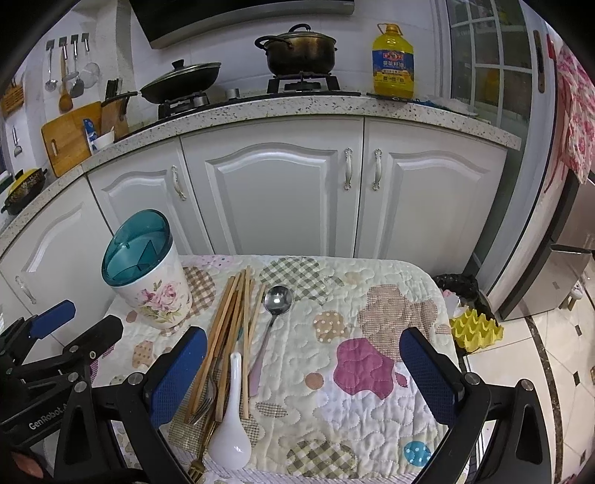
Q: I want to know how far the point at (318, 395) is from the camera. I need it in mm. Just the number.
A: 226
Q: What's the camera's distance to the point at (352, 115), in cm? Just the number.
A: 40.9
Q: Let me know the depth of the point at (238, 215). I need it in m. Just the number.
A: 0.615
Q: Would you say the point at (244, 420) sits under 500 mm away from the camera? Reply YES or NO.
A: YES
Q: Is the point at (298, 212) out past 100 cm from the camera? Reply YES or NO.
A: NO
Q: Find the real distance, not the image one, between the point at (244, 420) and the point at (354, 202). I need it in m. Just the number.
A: 0.528
